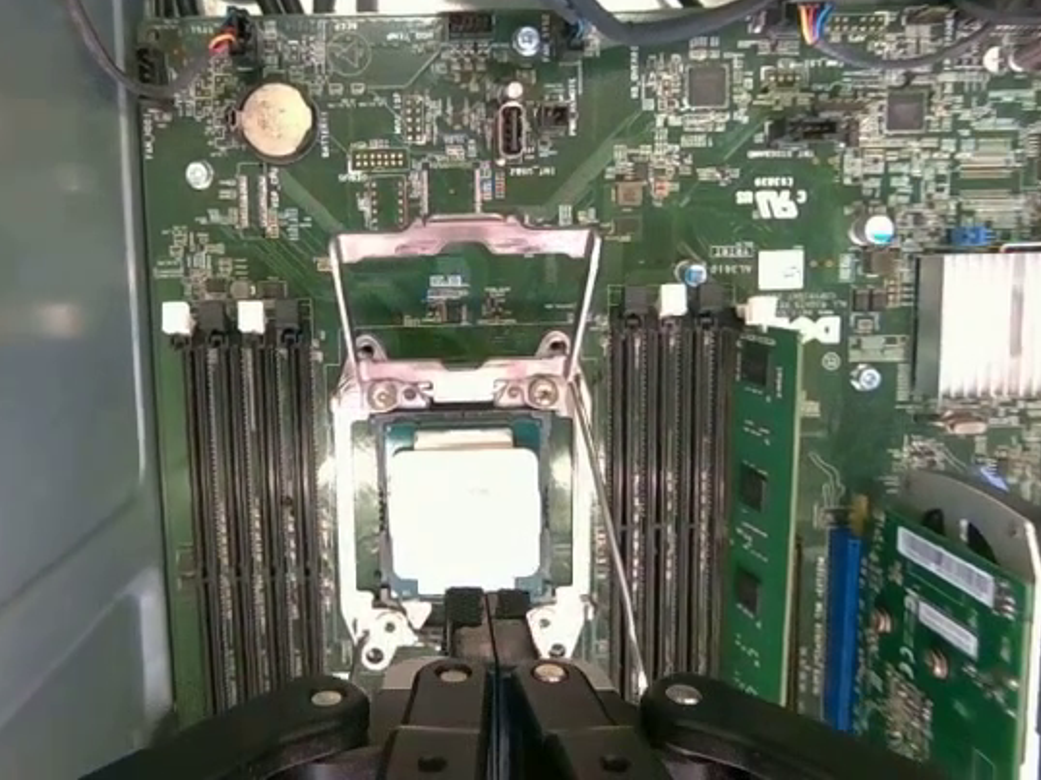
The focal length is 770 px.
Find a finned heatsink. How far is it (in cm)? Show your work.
Position in the image: (993, 326)
Edge pixels: (991, 254), (991, 397)
Span in pixels = 397 - 254 = 143 px
Physical span: about 4.1 cm
Distance from the camera = focal length * physical span / span in pixels = 770 * 4.1 / 143 = 22.1 cm
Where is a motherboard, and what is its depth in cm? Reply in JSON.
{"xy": [484, 266], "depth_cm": 22.3}
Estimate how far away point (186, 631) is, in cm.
23.2
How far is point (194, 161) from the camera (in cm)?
22.0
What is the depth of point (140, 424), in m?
0.22
